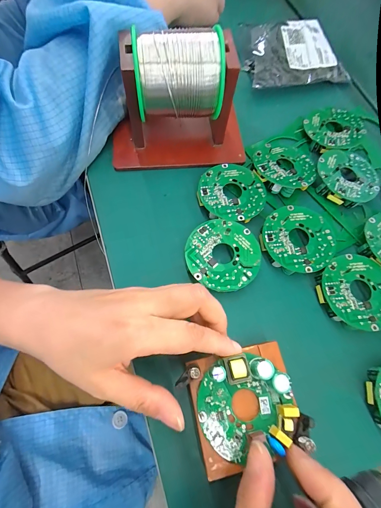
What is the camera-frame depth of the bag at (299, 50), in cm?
32.0
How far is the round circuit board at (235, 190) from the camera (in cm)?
24.9
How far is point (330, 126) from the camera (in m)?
0.28
